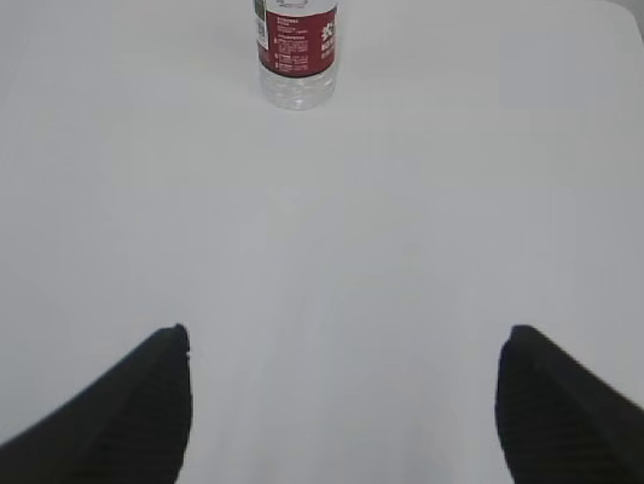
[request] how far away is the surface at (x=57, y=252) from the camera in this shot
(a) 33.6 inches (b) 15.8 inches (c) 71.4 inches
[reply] b
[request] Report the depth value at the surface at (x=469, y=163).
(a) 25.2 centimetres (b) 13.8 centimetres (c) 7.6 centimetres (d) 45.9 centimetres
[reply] d
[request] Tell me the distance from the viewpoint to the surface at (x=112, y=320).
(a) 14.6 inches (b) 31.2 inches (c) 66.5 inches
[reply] a
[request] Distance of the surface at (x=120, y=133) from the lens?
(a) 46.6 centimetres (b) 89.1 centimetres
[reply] a
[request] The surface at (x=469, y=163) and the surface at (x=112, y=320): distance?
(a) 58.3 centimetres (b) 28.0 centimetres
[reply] b
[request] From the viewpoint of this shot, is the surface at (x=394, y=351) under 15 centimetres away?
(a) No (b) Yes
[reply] a
